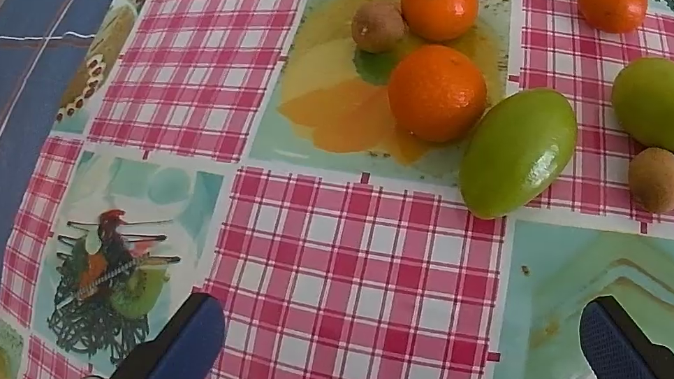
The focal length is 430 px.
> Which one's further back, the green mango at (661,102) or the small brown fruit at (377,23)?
The small brown fruit.
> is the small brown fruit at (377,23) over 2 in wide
No.
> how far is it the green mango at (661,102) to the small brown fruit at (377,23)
About 131 mm.
